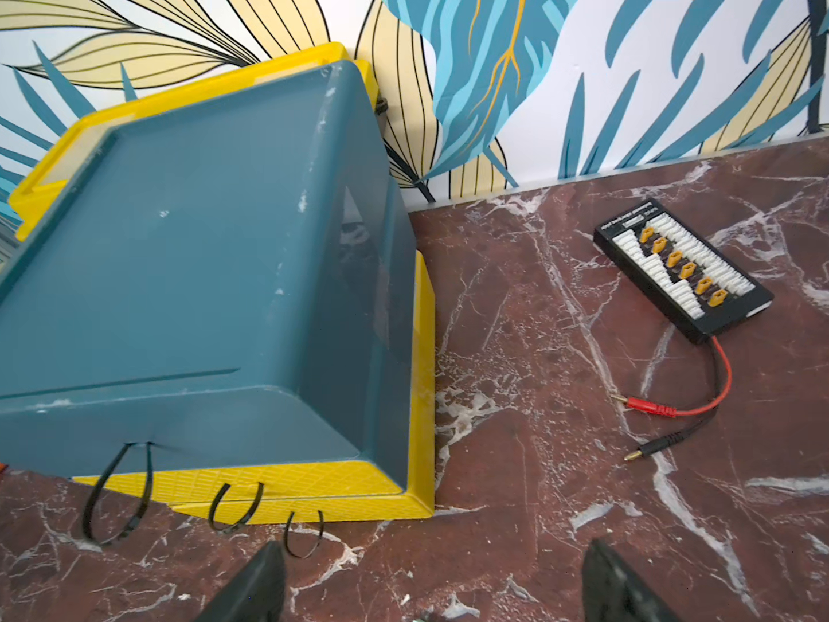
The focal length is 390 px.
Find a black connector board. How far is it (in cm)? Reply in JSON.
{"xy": [702, 292], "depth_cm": 33.1}
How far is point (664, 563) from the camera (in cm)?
25.9
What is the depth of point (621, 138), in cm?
45.1
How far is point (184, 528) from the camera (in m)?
0.35
